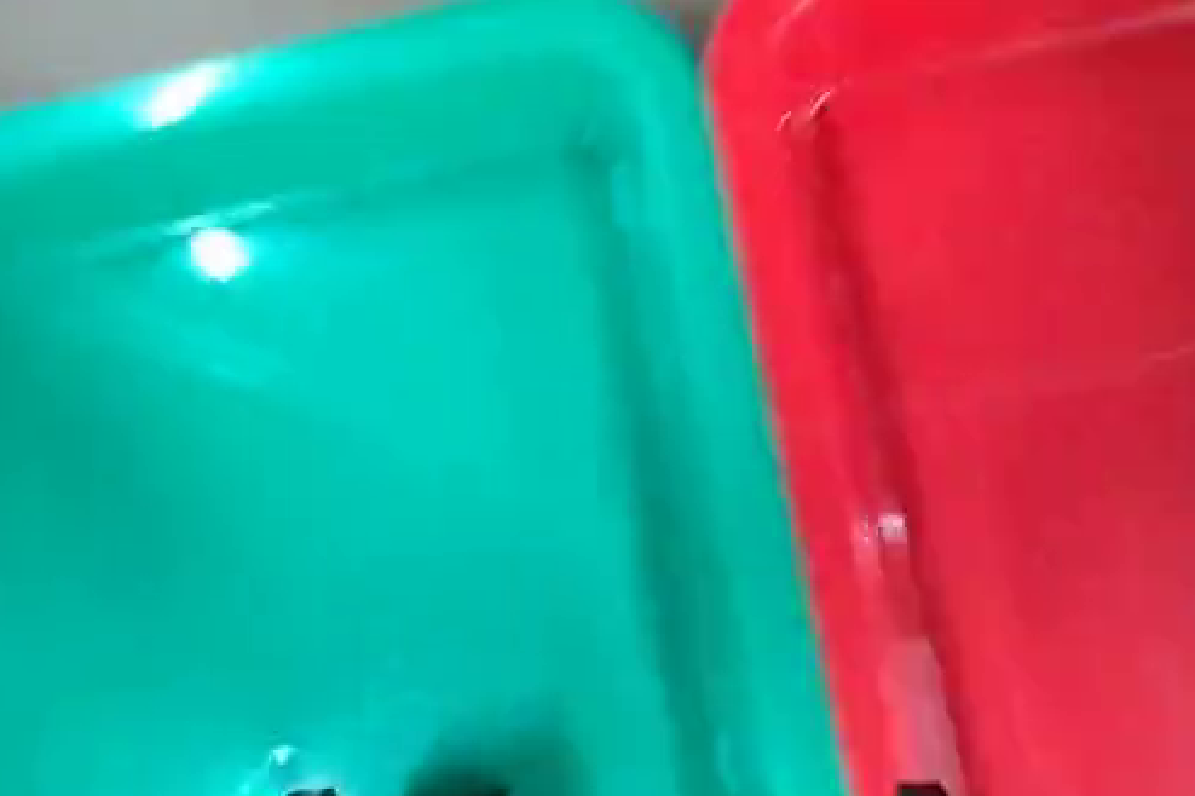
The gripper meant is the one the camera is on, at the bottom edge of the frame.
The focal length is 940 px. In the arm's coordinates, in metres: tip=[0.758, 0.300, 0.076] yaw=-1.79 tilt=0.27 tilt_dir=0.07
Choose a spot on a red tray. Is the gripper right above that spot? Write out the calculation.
Red tray: pixel (1087, 156)
Spot straight below the gripper: (665, 736)
Offset right in the picture ≈ 0.105 m
Offset up in the picture ≈ 0.140 m
Picture right, in the arm's axes = (cos(yaw), sin(yaw)) = (cos(-1.79), sin(-1.79)) = (-0.217, -0.976)
Picture up, in the arm's axes = (-sin(yaw), cos(yaw)) = (0.976, -0.217)
Move = offset right × picture right + offset up × picture up = 0.105 × (-0.217, -0.976) + 0.140 × (0.976, -0.217) = (0.114, -0.133) m
Goal = tip + move = (0.758, 0.300) + (0.114, -0.133) = (0.872, 0.167) m
Length of the move = √(0.114² + (-0.133)²) = 0.175 m
Lined up (within 0.02 m)? 0.175 ≥ 0.02, so no
